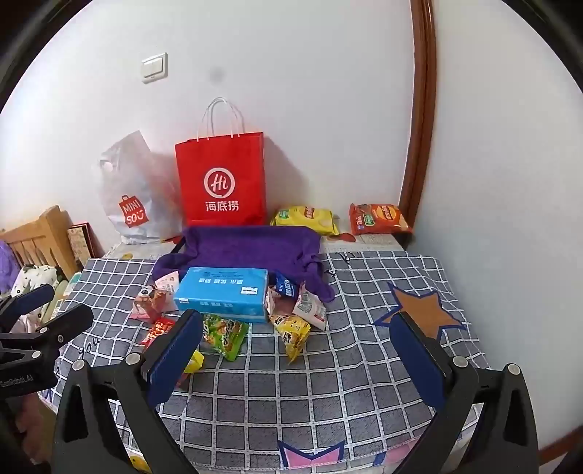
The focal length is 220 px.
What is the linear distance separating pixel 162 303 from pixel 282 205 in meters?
0.47

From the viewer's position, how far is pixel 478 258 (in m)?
0.41

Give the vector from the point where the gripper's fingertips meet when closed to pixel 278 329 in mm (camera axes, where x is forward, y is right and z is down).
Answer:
(193, -29, 85)

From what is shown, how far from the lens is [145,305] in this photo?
33.2 cm

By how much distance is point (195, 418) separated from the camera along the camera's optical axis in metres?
0.22

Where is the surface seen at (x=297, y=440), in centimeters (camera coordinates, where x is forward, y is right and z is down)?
(20.6, 0.1, 24.2)

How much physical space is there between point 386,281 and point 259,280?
0.822 feet

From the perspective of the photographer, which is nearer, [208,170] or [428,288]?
[428,288]

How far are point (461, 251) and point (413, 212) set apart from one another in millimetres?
258

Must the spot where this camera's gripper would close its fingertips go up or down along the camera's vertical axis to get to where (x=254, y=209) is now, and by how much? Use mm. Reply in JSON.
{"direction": "up", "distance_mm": 141}

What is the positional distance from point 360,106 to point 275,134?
10.25 inches

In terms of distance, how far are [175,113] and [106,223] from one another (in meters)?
0.55

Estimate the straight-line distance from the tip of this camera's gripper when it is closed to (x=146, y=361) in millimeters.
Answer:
89

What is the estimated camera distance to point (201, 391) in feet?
0.84

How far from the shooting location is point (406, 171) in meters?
0.65

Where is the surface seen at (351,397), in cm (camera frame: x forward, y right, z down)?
(24.7, 7.4, 19.9)

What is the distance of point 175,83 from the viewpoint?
433mm

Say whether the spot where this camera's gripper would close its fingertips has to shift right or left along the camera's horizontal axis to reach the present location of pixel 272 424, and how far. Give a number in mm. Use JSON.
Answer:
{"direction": "left", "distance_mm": 33}

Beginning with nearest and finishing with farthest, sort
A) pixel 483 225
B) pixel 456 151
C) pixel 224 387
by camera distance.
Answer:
pixel 224 387
pixel 483 225
pixel 456 151

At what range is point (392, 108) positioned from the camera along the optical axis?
53.3 centimetres

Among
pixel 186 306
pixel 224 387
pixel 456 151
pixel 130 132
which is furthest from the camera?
pixel 130 132

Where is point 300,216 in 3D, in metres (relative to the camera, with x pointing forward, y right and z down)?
(0.605, 0.009, -0.085)

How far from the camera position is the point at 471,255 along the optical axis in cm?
43.7

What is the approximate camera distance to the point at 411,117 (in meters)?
0.54

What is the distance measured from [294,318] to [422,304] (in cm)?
24.1

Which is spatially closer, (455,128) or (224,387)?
(224,387)
